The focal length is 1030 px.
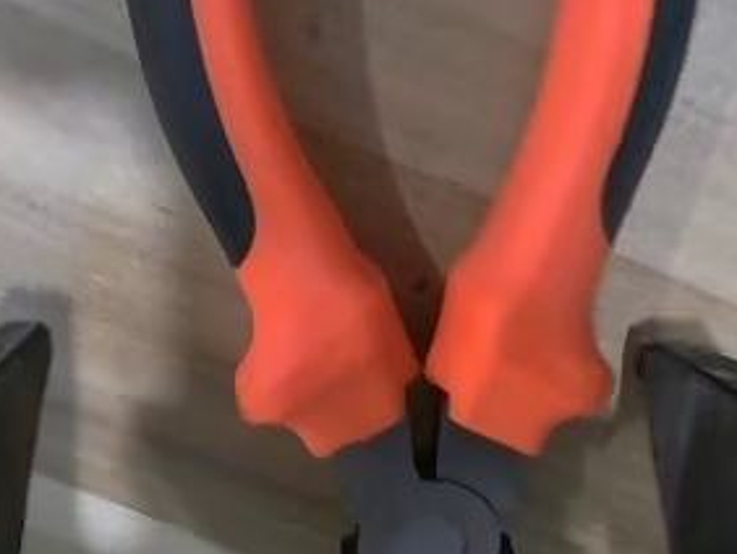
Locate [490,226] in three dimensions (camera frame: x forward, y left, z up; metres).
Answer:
(0.116, -0.013, 0.006)

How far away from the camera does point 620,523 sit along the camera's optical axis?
14.5 cm

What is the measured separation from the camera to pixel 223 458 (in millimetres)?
139

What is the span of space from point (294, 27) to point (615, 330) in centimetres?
5.7

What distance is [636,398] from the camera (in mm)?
141

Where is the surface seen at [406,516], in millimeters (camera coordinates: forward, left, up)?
(124, -4, -29)

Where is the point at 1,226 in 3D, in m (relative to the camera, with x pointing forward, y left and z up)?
(0.128, 0.047, 0.007)

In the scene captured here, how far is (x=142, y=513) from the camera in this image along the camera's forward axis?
0.140 metres

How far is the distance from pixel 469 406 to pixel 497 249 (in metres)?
0.018

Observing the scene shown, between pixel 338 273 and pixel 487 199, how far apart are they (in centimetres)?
2.6

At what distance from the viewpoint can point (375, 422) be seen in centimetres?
11.9

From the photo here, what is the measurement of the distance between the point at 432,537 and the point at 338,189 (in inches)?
1.73

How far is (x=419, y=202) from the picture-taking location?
0.131 meters

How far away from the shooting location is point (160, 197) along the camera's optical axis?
12.8cm

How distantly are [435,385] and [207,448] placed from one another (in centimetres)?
3.5

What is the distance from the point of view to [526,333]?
114 millimetres

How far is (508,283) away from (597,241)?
11 millimetres

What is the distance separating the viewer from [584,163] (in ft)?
0.364
